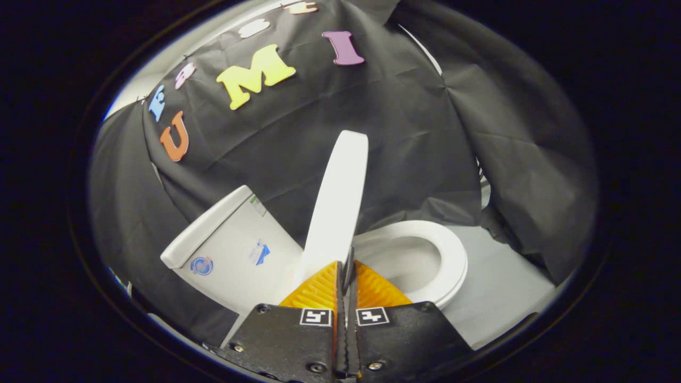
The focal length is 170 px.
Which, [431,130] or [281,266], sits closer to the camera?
[281,266]

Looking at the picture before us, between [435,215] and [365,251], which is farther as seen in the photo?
[435,215]

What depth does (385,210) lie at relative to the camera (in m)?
1.066

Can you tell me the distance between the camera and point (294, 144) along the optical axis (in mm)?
847

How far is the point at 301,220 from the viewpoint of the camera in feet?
3.591

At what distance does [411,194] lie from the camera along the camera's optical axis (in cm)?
99.1

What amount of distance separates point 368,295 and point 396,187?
37.22 inches

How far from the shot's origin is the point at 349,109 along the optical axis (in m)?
0.769

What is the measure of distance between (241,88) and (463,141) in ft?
4.135

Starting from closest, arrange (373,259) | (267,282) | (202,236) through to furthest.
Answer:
(202,236)
(267,282)
(373,259)

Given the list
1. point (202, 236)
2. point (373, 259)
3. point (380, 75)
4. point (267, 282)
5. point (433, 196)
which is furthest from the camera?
point (433, 196)

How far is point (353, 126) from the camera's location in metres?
0.818

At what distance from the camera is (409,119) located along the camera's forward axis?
771 mm

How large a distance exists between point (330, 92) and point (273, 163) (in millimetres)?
537

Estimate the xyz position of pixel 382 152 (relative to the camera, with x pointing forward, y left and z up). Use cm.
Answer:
(89.0, -19.9, 25.4)

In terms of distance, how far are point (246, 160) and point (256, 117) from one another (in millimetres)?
297

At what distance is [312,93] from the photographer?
70.7 cm

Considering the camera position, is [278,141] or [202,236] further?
[278,141]

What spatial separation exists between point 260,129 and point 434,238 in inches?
37.47

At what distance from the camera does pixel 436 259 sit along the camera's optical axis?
1.199 feet

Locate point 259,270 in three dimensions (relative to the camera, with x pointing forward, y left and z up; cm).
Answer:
(35.0, 21.5, -22.1)

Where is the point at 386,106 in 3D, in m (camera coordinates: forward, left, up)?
(0.754, -0.211, 0.518)

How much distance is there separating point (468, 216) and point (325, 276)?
1.124 m
